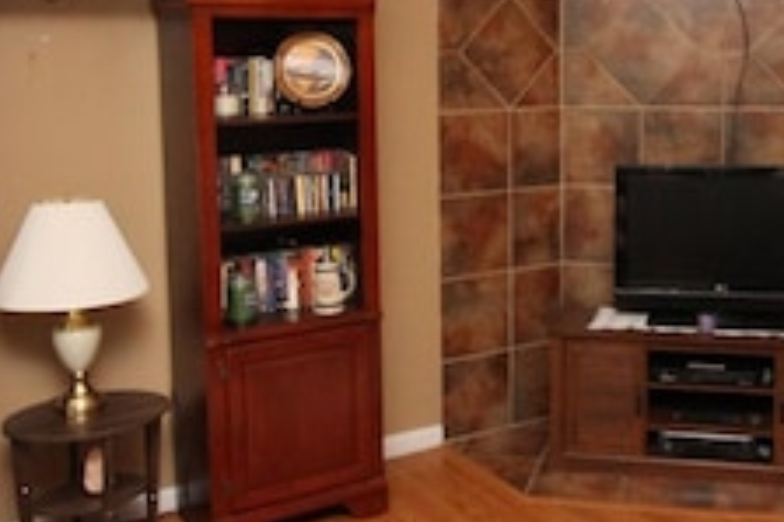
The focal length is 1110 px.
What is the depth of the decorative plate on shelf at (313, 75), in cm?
350.0
